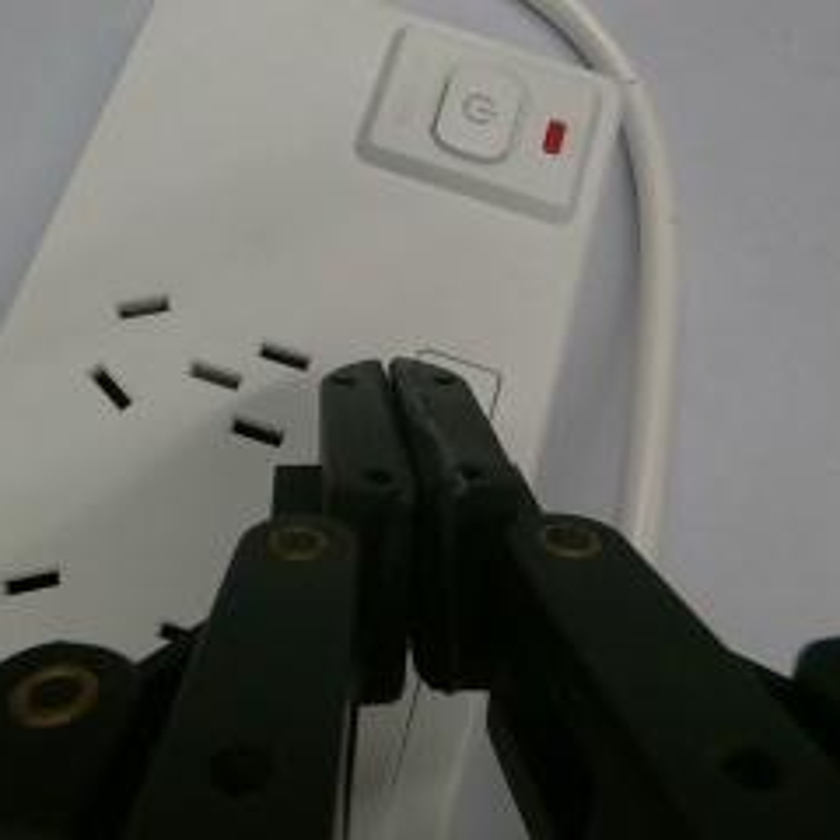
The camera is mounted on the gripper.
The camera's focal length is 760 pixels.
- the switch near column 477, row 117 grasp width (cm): 1.3
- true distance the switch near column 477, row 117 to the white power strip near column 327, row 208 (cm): 3.1
